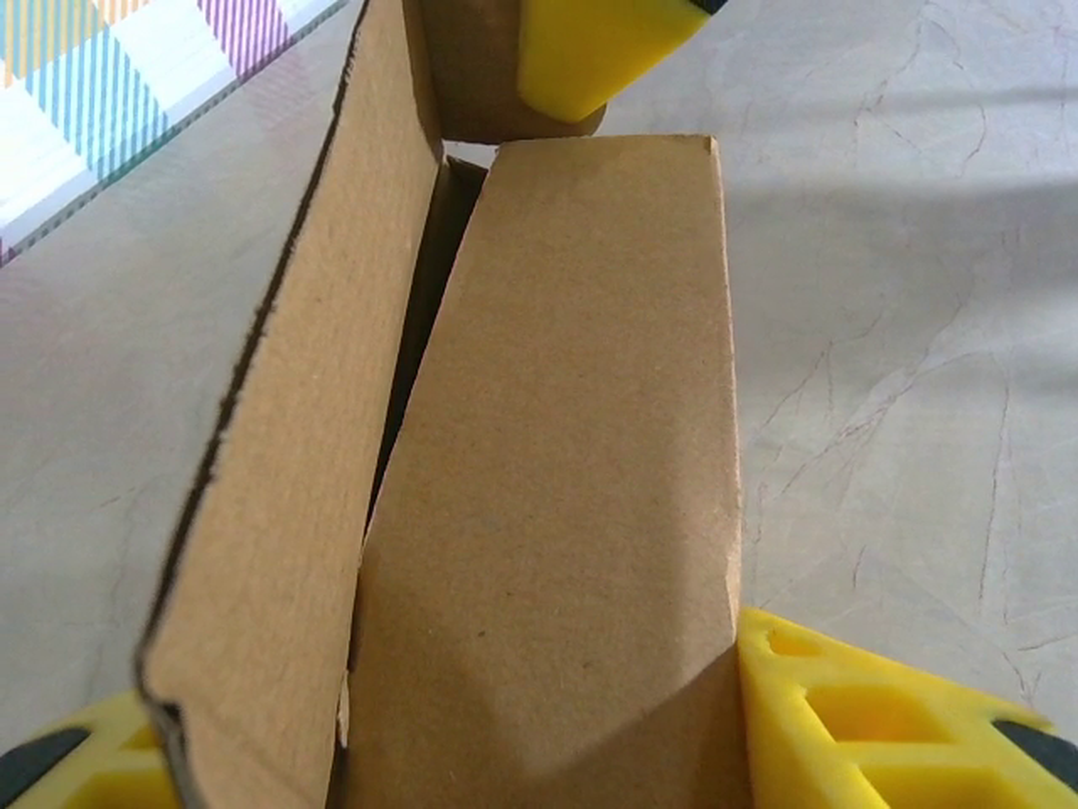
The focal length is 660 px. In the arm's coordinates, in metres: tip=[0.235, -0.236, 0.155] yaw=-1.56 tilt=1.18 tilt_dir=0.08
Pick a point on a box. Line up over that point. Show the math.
Box: at (526, 644)
Going straight down, the gripper lands at: (534, 656)
Offset right in the image ≈ 0.002 m
Offset up in the image ≈ -0.006 m
Image right, in the arm's axes = (cos(yaw), sin(yaw)) = (cos(-1.56), sin(-1.56)) = (0.011, -1.000)
Image up, in the arm's axes = (-sin(yaw), cos(yaw)) = (1.000, 0.011)
Move = offset right × image right + offset up × image up = 0.002 × (0.011, -1.000) + (-0.006) × (1.000, 0.011) = (-0.006, -0.002) m
New position = tip + move = (0.235, -0.236) + (-0.006, -0.002) = (0.229, -0.238) m
Length of the move = √((-0.006)² + (-0.002)²) = 0.006 m
Already lined up (within 0.02 m)? 0.006 < 0.02, so yes
